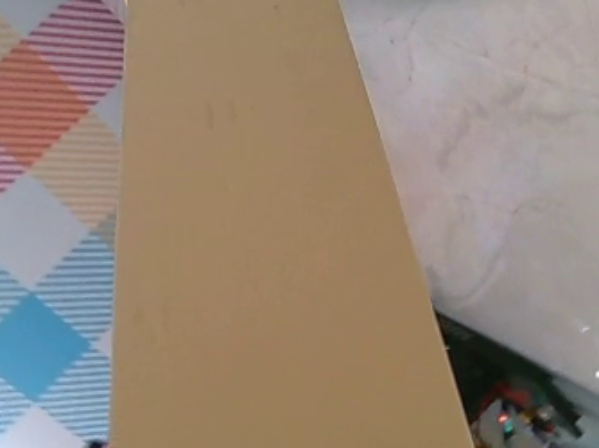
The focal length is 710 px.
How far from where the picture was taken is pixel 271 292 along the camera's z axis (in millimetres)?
90

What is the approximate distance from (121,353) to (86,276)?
0.681m

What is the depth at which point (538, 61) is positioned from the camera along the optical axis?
193 millimetres

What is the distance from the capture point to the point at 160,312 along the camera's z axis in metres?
0.088

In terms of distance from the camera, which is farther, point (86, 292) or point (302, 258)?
point (86, 292)

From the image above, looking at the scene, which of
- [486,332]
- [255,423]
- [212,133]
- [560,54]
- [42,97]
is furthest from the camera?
[42,97]

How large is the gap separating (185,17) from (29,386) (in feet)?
2.256

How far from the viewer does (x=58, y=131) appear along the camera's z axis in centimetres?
70.8

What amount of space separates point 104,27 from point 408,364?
0.690 meters

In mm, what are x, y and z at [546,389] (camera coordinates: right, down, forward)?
(160, 108, 448)

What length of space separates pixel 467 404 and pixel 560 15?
1.290ft

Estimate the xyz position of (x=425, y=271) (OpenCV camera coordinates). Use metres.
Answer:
(0.086, 0.033, 0.479)

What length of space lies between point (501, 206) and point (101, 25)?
53.3cm

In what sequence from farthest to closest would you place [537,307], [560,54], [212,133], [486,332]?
[486,332], [537,307], [560,54], [212,133]

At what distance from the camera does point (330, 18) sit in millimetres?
129

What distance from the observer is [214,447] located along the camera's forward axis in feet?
0.250

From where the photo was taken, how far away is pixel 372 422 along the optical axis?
78mm

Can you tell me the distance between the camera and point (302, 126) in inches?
4.36

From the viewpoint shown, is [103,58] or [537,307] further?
[103,58]

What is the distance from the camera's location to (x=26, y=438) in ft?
2.416

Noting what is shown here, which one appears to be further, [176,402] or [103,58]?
[103,58]

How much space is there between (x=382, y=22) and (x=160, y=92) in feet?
0.485

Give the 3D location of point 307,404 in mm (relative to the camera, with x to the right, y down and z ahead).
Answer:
(1, 21, 79)
